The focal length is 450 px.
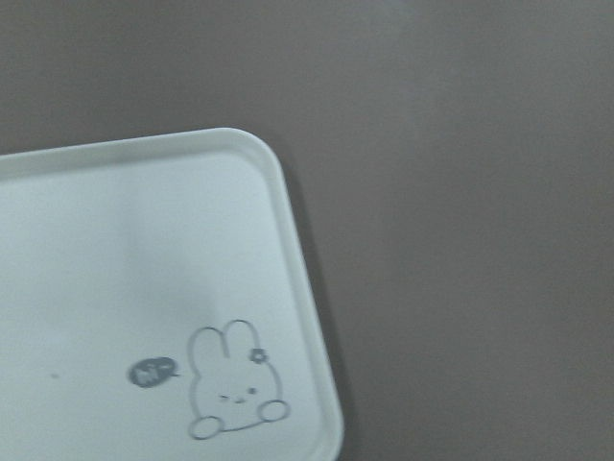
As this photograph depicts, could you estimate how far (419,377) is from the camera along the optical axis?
289 mm

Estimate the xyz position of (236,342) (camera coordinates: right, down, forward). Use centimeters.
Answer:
(-4.4, 6.7, 27.6)

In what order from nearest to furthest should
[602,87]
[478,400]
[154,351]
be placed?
1. [154,351]
2. [478,400]
3. [602,87]

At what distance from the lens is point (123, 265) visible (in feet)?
0.905

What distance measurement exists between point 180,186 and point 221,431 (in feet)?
0.503

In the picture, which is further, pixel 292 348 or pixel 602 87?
pixel 602 87

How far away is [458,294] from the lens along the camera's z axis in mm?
303

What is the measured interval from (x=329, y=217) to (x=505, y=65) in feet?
0.614

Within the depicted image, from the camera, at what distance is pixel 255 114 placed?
1.011 feet

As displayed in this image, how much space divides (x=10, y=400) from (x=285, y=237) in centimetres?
18.4

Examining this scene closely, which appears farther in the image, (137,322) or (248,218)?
(248,218)

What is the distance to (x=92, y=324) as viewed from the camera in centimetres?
26.7

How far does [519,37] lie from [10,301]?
1.326 feet

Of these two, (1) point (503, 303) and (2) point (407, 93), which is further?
(2) point (407, 93)

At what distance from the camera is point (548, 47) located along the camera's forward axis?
0.353 m

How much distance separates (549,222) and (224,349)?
0.803 ft

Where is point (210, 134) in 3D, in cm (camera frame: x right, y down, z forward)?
(-6.4, -6.4, 29.3)

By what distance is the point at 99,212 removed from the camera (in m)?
0.280

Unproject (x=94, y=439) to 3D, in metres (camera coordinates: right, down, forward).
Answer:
(-0.122, 0.118, 0.255)

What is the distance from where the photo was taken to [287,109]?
312 mm

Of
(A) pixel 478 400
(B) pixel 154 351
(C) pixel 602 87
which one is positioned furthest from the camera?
(C) pixel 602 87

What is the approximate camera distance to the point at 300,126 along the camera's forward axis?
31.1 cm

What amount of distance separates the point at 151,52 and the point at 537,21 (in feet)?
0.986
